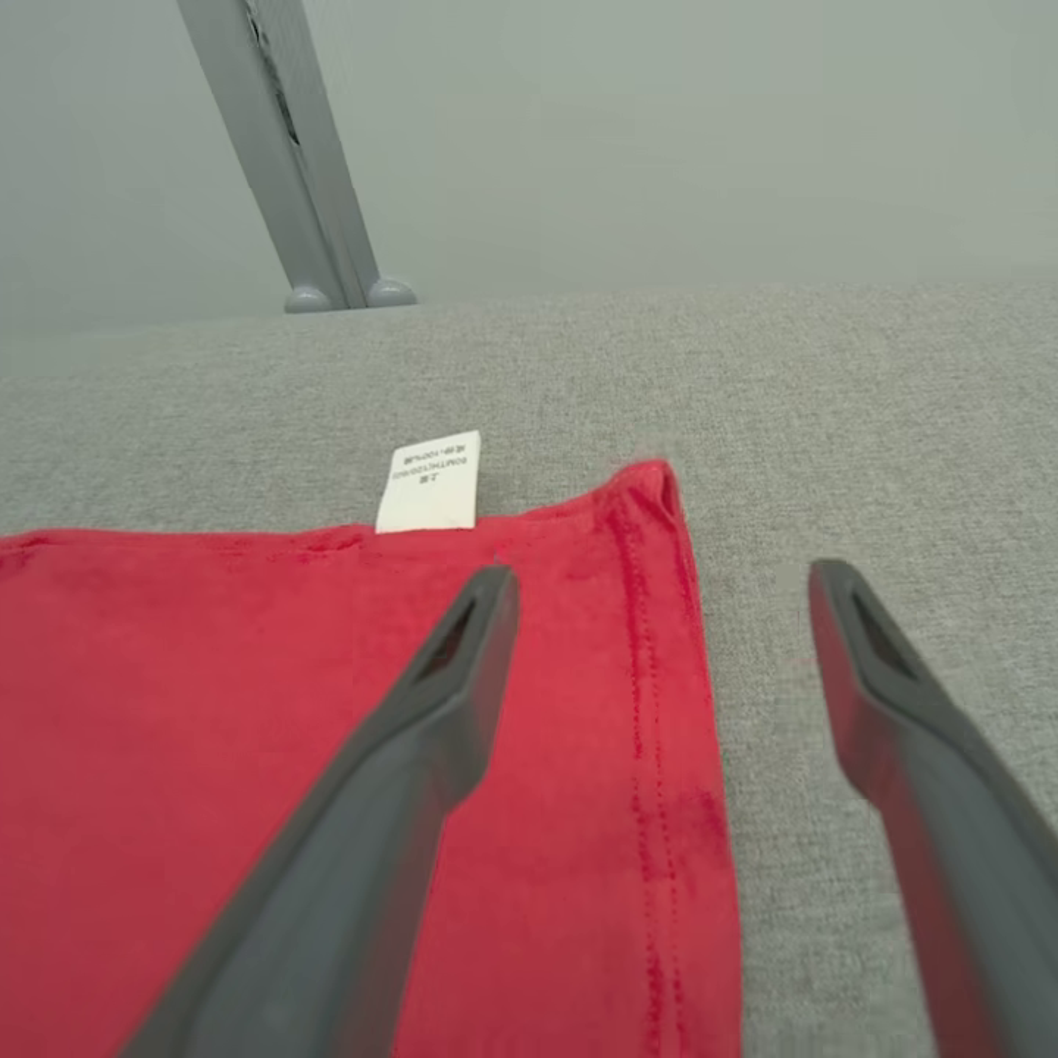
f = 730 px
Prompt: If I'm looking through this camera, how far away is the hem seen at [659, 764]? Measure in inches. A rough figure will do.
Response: 6 in

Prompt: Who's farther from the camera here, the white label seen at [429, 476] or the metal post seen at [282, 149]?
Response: The metal post

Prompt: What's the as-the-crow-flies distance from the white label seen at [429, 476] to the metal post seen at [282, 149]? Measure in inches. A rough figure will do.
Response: 18 in

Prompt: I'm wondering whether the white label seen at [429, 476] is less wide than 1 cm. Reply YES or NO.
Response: NO

